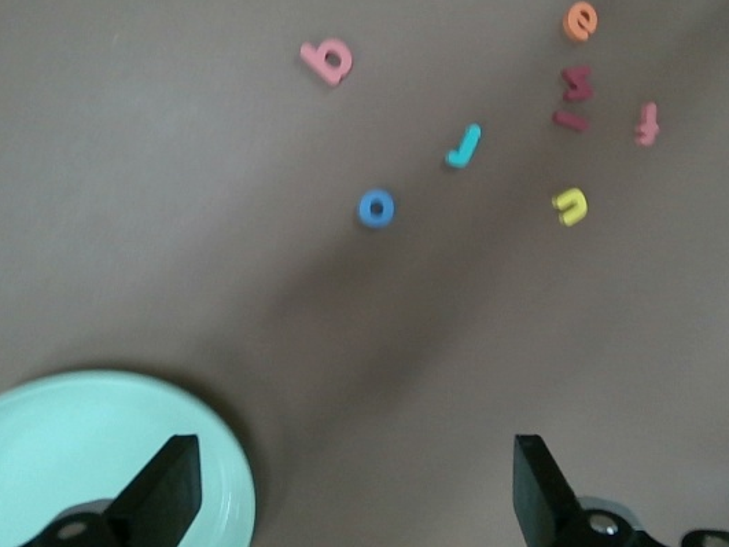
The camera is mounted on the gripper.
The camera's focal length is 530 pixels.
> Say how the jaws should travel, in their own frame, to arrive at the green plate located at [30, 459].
Move 0.220 m to the left, 0.090 m down and 0.165 m forward.
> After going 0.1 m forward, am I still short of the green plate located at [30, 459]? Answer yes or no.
Yes.
